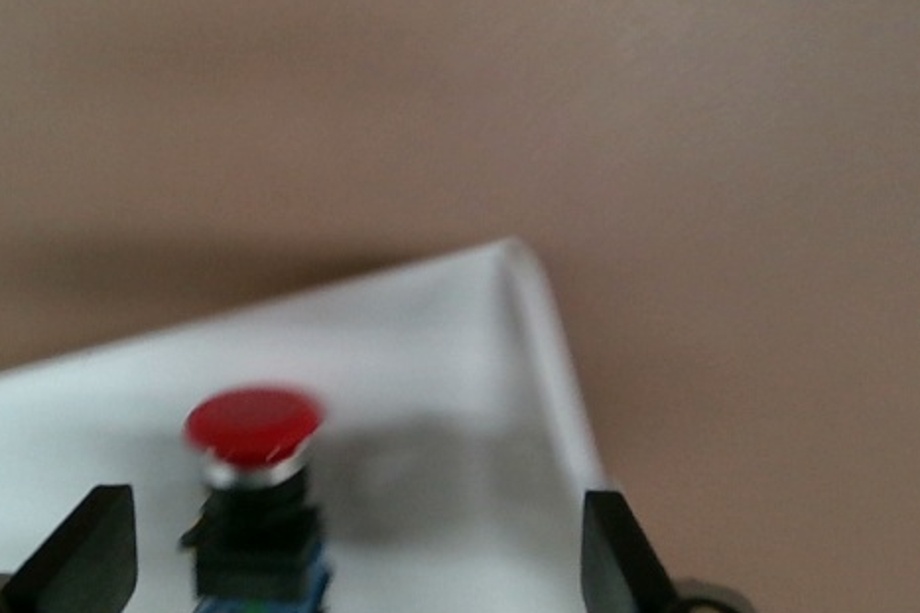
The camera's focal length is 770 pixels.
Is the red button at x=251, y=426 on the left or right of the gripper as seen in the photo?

Left, judging by the image.

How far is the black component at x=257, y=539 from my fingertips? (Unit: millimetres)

Looks like 71 millimetres.

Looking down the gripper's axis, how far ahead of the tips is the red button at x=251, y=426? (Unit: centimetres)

Approximately 5.8 centimetres.

